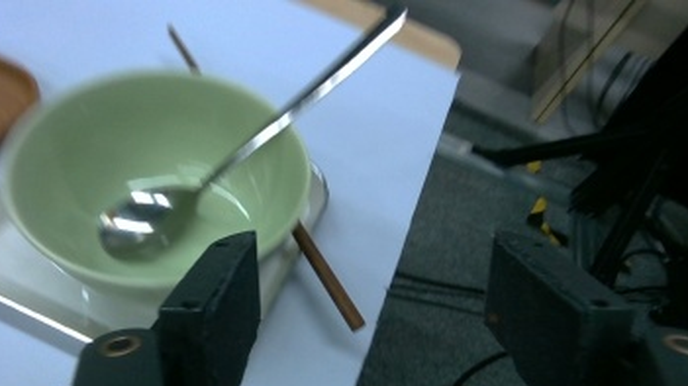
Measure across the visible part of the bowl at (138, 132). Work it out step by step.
True span ≈ 11.9 cm
Opposite edges: (14, 223), (295, 131)
Span in the image = √((295 - 14)² + (223 - 131)²) = 296 px
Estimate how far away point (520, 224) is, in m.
1.20
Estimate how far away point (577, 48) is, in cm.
123.0
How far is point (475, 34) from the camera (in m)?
1.74
